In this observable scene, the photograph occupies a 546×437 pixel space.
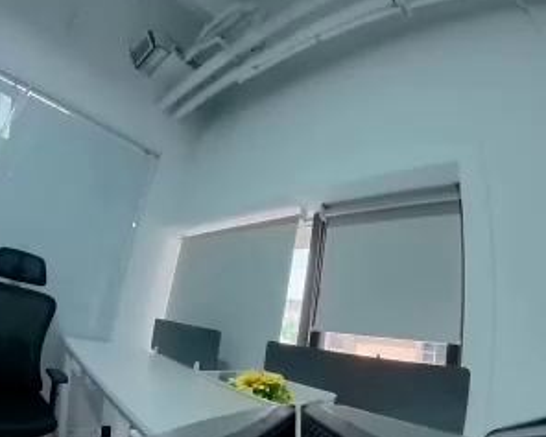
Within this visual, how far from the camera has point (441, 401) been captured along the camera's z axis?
1.959ft

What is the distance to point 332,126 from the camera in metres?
1.509

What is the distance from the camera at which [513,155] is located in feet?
2.718

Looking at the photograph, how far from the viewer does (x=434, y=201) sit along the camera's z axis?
1.128 metres

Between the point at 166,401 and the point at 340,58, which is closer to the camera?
the point at 166,401

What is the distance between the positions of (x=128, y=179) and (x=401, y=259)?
2060 mm

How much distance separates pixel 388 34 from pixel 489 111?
970mm

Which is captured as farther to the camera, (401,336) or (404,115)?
(404,115)

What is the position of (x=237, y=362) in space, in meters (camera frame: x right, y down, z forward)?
(-0.213, 0.796, 1.413)

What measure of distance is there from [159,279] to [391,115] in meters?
2.013

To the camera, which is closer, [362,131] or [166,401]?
[166,401]

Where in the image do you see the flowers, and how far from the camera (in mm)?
(261, 388), 664 mm

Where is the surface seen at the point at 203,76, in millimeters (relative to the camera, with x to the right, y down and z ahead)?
(-525, -1087, 2054)

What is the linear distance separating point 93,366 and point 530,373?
165.2cm

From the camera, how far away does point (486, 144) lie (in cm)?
91.6

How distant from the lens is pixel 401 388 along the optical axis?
0.689 metres

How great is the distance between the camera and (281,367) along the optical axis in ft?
3.307

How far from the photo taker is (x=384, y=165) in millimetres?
1183
